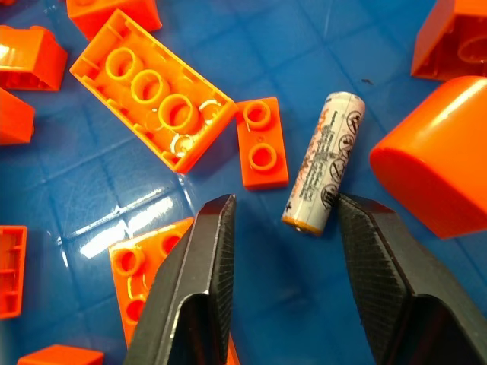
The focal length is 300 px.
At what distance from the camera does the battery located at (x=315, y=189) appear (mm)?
From the lens, the battery located at (x=315, y=189) is about 101 mm away.
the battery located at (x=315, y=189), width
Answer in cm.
The physical width of the battery located at (x=315, y=189) comes out to 1.4 cm.
